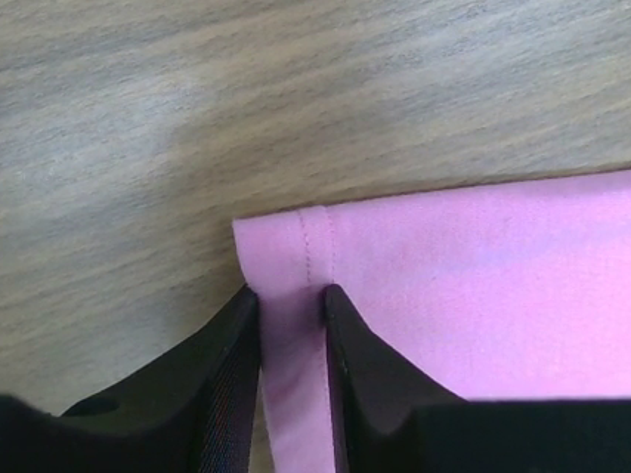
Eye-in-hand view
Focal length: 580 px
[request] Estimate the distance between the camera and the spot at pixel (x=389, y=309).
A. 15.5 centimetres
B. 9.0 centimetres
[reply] A. 15.5 centimetres
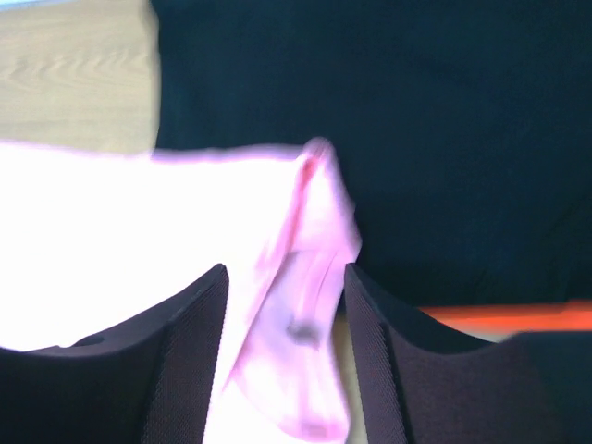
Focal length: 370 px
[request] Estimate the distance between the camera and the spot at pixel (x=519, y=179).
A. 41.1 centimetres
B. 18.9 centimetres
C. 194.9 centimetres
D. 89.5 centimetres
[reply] B. 18.9 centimetres
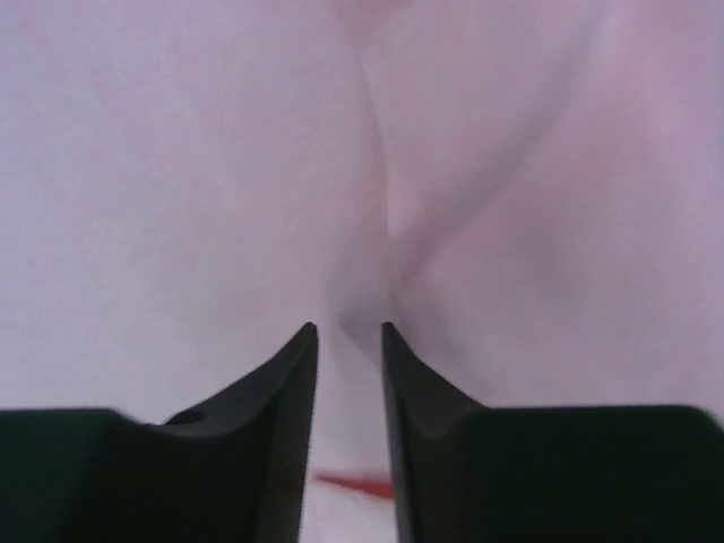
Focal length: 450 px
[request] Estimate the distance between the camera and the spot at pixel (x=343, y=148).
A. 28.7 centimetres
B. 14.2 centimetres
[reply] B. 14.2 centimetres
